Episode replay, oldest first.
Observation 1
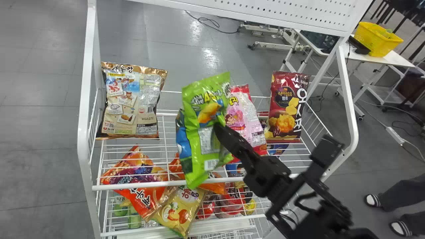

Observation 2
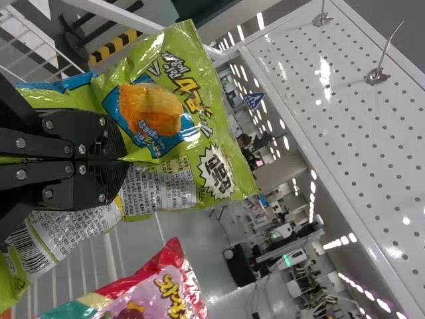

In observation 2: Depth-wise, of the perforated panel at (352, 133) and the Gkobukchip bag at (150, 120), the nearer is the Gkobukchip bag.
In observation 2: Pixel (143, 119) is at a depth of 16.7 centimeters.
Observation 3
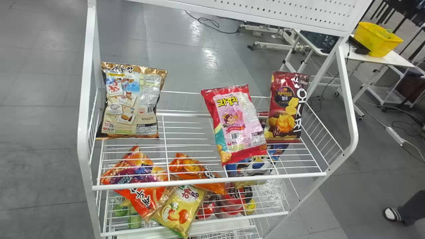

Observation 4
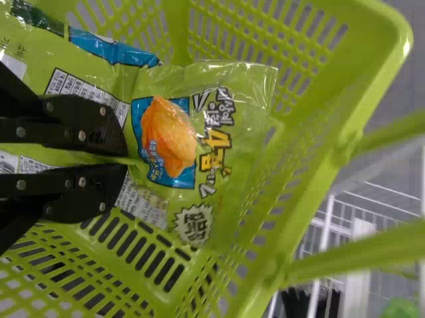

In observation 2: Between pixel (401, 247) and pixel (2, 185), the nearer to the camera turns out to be pixel (2, 185).
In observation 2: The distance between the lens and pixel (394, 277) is 28.6 centimeters.
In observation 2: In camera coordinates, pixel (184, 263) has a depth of 33.8 centimeters.
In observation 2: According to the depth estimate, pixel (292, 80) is 42.2 centimeters from the camera.
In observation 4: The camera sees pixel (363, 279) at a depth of 56.4 centimeters.
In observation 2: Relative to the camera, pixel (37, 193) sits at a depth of 10.8 centimeters.
